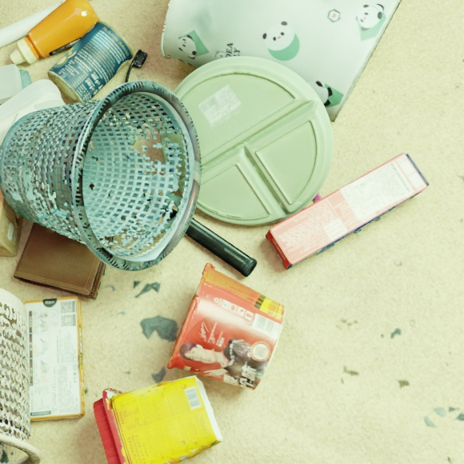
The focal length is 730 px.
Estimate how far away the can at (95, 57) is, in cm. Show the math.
Edge pixels: (120, 35), (62, 93)
Physical size across the view ~ 12.1 cm
Apparent size = sqrt((120 - 62)**2 + (93 - 35)**2) = 82 px
Depth = focal length * physical size / apparent size = 730 * 12.1 / 82 = 107.7 cm
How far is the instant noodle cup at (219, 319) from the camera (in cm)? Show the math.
Edge pixels: (211, 263), (170, 368)
Physical size across the view ~ 13.6 cm
Apparent size = sqrt((211 - 170)**2 + (368 - 263)**2) = 113 px
Depth = focal length * physical size / apparent size = 730 * 13.6 / 113 = 87.9 cm
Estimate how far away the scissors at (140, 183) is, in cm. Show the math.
Edge pixels: (142, 125), (142, 237)
Physical size across the view ~ 15.5 cm
Apparent size = 237 - 125 = 112 px
Depth = focal length * physical size / apparent size = 730 * 15.5 / 112 = 101.0 cm
